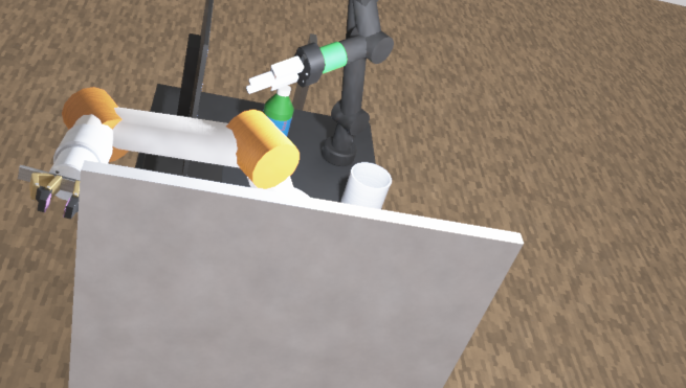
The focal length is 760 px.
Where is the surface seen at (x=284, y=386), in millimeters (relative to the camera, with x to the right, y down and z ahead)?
(-91, 299, 1175)

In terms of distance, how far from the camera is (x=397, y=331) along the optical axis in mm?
1103

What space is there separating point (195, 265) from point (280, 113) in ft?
2.384

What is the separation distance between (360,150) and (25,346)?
1.233 m

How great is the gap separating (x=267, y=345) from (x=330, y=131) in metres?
0.865

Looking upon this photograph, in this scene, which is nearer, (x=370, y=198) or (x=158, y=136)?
(x=158, y=136)

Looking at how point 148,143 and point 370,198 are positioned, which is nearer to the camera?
point 148,143

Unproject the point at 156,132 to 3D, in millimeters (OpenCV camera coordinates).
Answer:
(-283, -94, 1140)

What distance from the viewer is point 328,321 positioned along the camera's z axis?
1.083m

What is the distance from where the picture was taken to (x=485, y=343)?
2.794m

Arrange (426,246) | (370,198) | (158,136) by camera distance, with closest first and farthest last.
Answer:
(426,246) < (158,136) < (370,198)

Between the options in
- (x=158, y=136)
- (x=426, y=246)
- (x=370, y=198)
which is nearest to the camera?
(x=426, y=246)

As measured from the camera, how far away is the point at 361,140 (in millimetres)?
1888

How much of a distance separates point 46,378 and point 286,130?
113.3 cm

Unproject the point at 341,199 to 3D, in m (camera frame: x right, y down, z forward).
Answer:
(-0.002, 0.011, 1.643)

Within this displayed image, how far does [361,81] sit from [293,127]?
28.5 centimetres

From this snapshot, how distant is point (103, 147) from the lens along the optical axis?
3.565 ft

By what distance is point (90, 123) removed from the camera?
111.8 centimetres

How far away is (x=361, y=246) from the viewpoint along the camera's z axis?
3.255ft

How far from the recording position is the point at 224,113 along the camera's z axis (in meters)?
1.826

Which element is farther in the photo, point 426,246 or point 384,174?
point 384,174

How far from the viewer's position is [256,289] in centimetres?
103.4

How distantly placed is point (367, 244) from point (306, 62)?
55.0 centimetres
